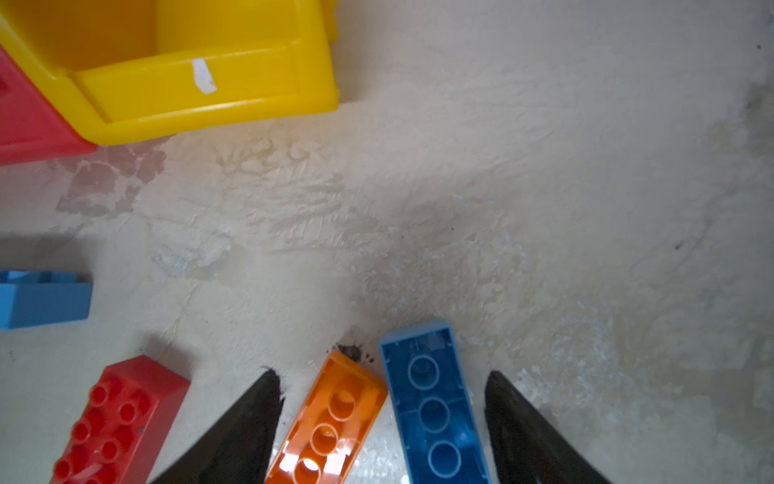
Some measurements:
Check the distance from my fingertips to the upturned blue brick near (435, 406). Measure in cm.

Approx. 3.9 centimetres

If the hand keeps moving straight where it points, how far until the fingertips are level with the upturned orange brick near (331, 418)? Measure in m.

Approx. 0.018 metres

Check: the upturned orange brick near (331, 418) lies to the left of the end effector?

Yes

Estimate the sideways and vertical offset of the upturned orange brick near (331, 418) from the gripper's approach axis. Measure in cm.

Left 2.5 centimetres, down 4.1 centimetres

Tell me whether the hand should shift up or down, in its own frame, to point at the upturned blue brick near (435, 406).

Down

